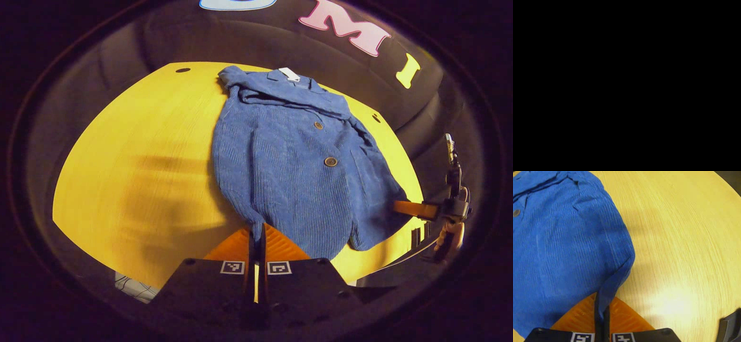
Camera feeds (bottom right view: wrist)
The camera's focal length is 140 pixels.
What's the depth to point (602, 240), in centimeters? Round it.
19 cm.
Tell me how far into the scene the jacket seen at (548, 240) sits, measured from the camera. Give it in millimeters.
190 mm.
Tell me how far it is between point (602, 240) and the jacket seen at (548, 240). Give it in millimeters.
93 mm.
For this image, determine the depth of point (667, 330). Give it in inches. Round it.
3 in.
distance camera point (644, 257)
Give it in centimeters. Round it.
20 cm.
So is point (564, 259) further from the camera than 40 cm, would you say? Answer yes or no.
No.
